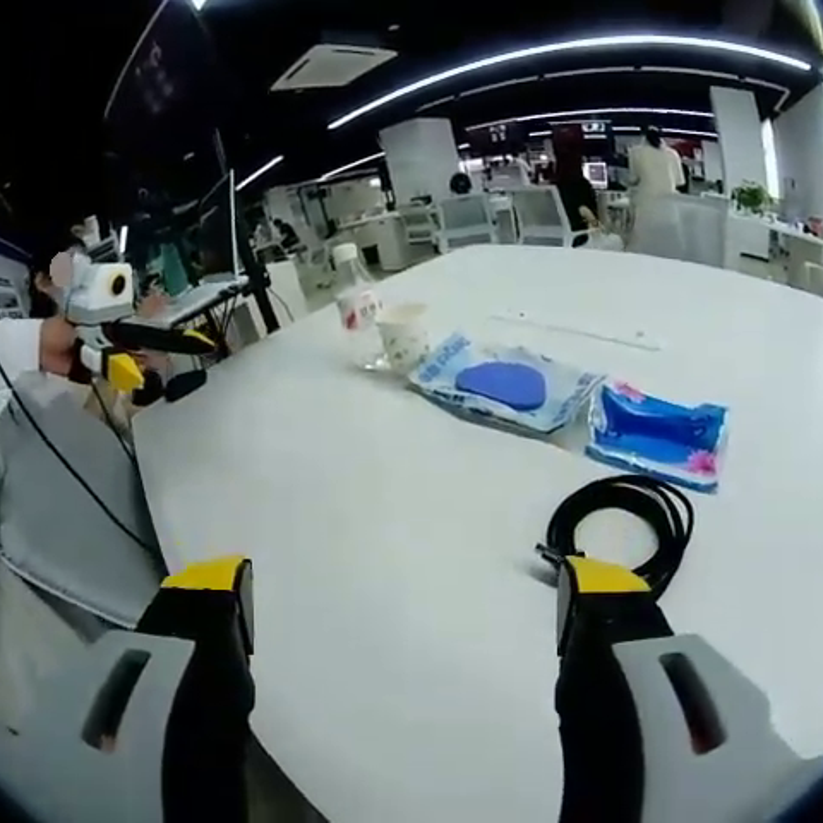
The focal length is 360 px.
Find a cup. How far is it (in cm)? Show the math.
Location: (400, 324)
Opposite edges: (382, 341), (427, 337)
Size in pixels = √((427 − 382)² + (341 − 337)²) = 45 px
Real size ≈ 5.5 cm
Distance = focal length × real size / size in pixels = 360 × 5.5 / 45 = 44.0 cm
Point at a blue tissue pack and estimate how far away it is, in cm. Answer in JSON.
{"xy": [650, 436], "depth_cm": 26.8}
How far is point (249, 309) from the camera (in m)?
2.033
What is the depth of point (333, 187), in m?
5.254
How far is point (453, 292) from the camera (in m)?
0.751
